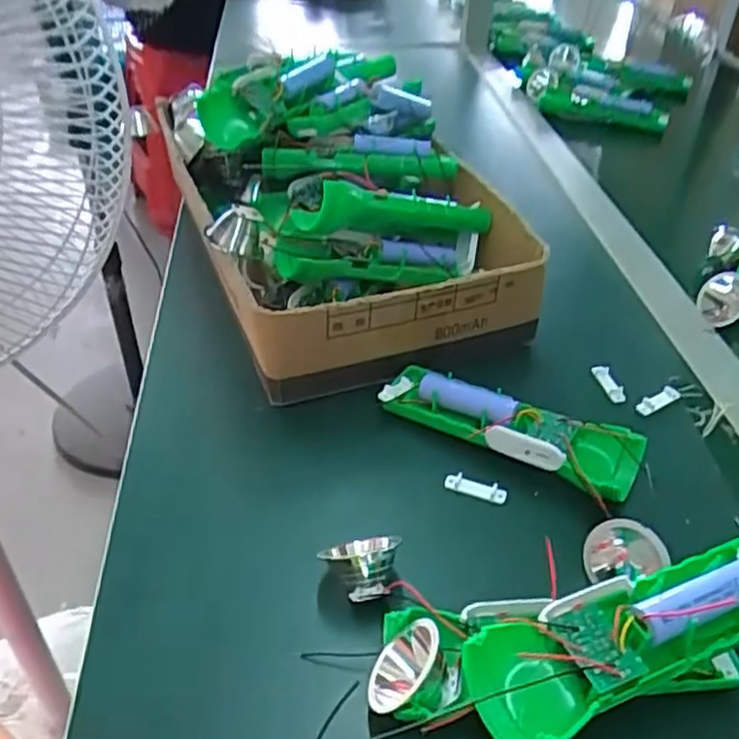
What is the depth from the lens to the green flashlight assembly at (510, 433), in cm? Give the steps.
Edges: (396, 376), (637, 475)
True size parallel to the image plane ≈ 16.9 cm
Apparent size = √((637 - 396)² + (475 - 376)²) = 261 px
Focal length ≈ 720 px
Distance from the camera = focal length × true size / apparent size = 720 × 16.9 / 261 = 46.6 cm
